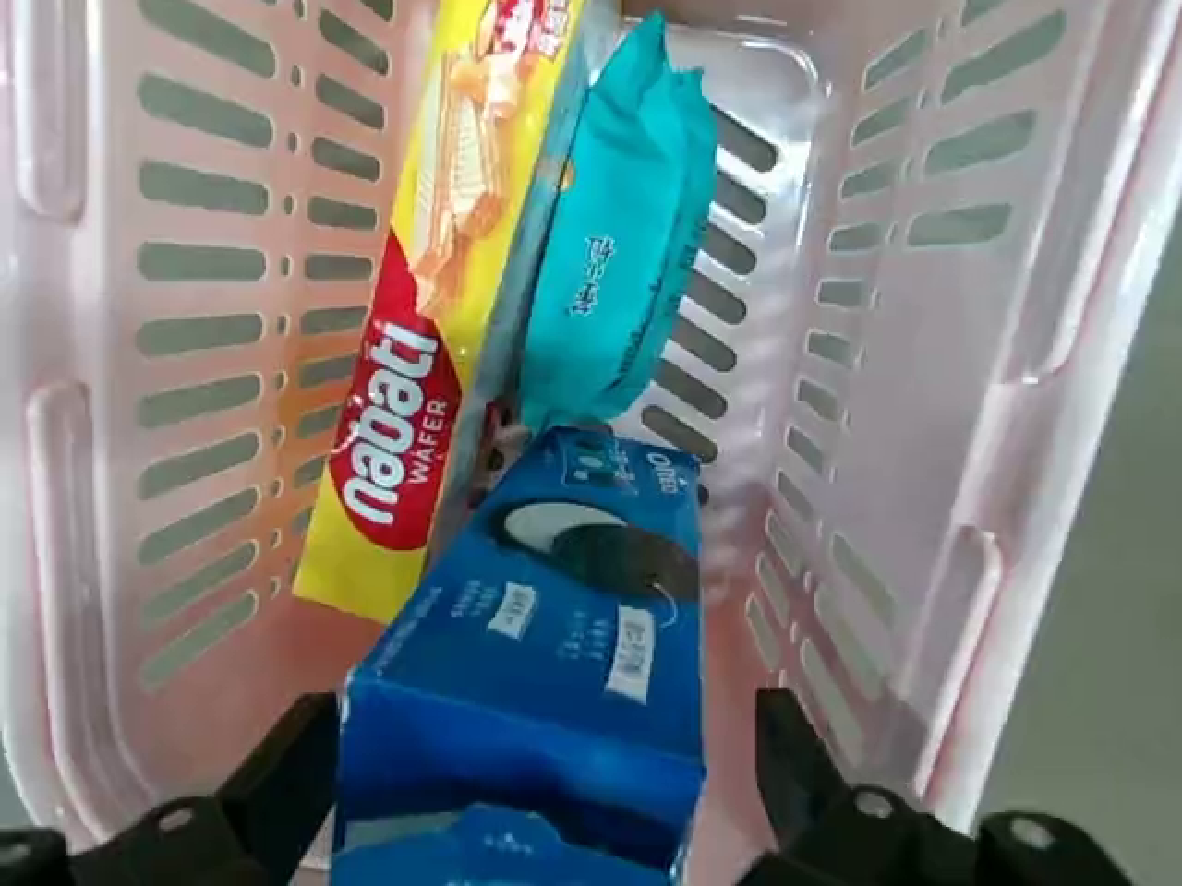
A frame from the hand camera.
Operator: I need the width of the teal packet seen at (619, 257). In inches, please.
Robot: 1.9in
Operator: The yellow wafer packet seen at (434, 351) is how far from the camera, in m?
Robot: 0.181m
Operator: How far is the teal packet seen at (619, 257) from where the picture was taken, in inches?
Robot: 8.6in
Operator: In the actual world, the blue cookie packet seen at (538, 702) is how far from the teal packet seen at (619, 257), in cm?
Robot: 14.3cm
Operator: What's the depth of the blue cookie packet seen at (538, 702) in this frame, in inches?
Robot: 4.6in
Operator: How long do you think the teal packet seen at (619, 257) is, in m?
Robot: 0.110m
